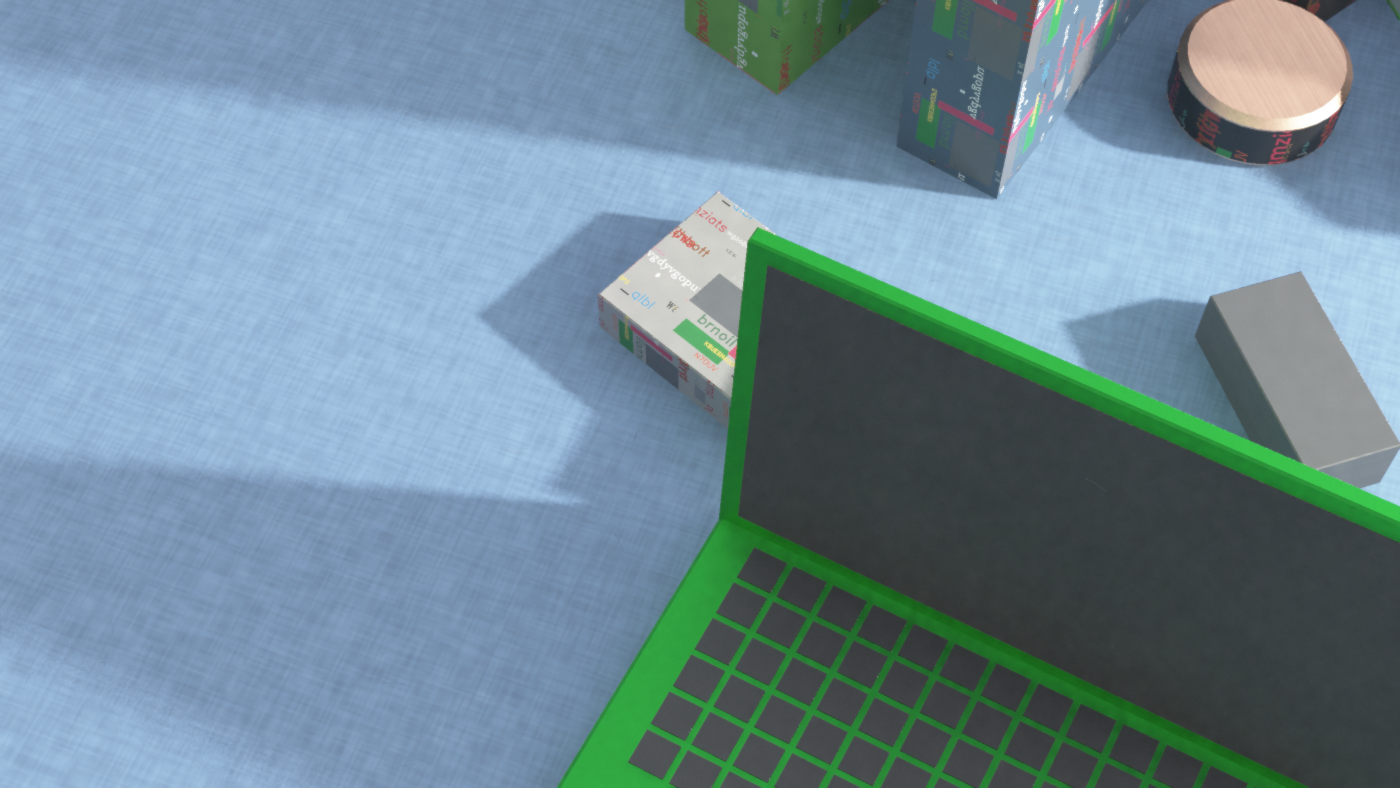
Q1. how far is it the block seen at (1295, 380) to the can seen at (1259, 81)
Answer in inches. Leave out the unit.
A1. 6.7

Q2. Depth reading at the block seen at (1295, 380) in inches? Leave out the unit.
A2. 35.6

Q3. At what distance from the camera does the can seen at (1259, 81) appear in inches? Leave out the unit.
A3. 39.1

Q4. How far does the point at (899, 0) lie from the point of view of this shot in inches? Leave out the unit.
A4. 41.9

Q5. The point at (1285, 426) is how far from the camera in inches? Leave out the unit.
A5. 35.1

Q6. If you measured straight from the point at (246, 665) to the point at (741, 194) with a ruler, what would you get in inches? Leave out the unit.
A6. 12.9

